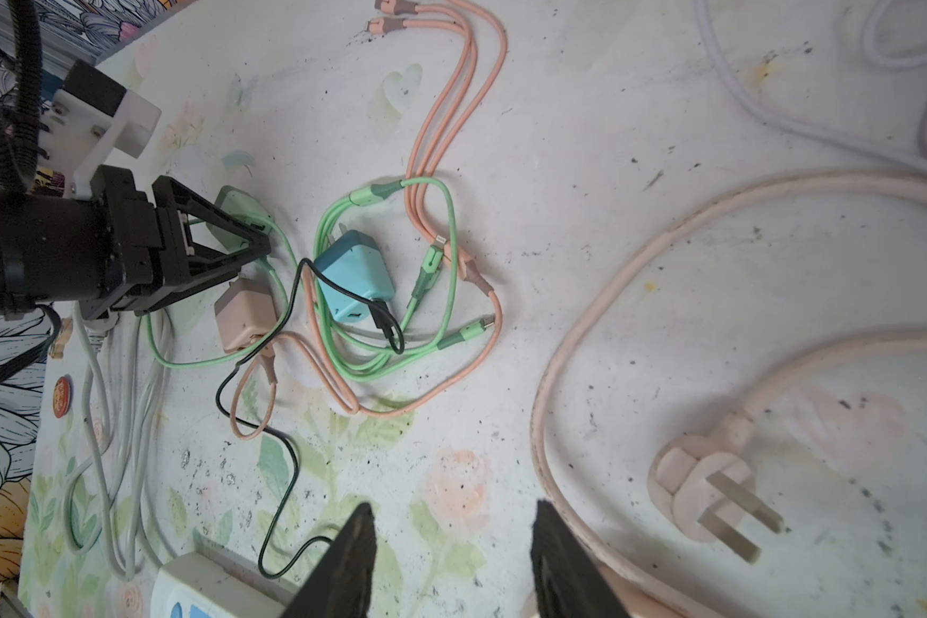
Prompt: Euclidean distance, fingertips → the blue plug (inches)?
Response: approximately 6.6 in

